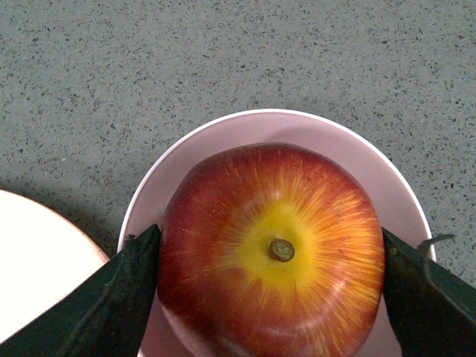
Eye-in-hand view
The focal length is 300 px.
<question>How far are the gripper fingertips from the bowl at (399, 210)? (Unit: cm) No need to be exact.</question>
<answer>5 cm</answer>
<question>Relative move from jaws to the plate at (48, 256)? (Unit: cm) No need to be exact.</question>
<answer>left: 10 cm, then down: 3 cm, then forward: 2 cm</answer>
<question>Distance of the apple from the gripper fingertips? (Unit: cm) No need to be exact.</question>
<answer>2 cm</answer>
